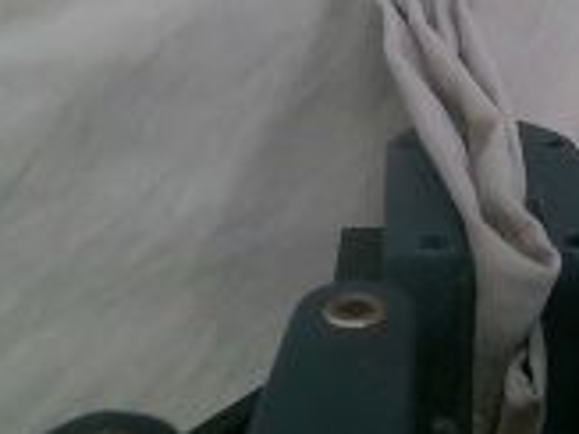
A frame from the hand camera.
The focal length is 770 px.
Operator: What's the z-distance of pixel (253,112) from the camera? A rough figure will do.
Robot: 5 inches.
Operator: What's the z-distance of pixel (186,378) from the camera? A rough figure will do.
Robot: 4 inches.
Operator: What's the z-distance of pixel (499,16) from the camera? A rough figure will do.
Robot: 5 inches.
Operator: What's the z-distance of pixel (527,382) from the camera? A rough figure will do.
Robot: 3 inches.
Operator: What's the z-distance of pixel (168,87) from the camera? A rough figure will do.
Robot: 4 inches.
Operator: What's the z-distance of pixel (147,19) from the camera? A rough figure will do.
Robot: 5 inches.
